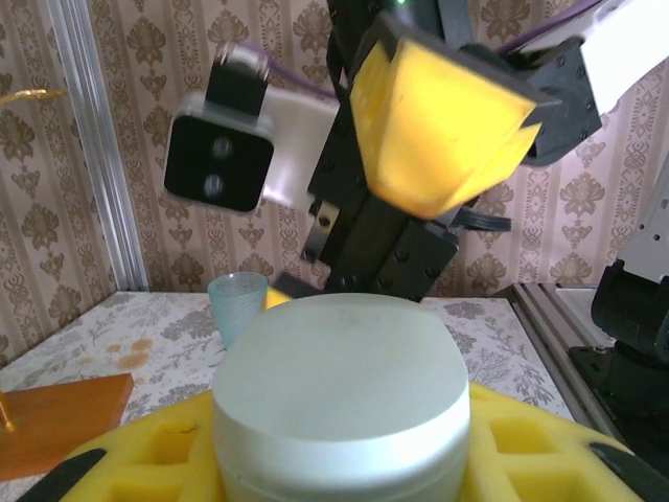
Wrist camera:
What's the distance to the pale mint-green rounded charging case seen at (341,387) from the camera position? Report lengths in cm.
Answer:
5.5 cm from the camera.
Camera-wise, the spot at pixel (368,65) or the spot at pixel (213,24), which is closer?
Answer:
The spot at pixel (368,65), by the look of it.
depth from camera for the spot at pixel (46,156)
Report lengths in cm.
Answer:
Looks like 63.5 cm.
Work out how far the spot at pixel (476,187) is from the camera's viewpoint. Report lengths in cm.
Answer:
The spot at pixel (476,187) sits about 9.3 cm away.
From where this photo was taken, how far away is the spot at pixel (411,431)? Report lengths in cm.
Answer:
Its depth is about 4.8 cm.
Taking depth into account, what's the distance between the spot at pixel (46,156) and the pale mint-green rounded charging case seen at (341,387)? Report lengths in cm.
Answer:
Straight line: 76.0 cm.
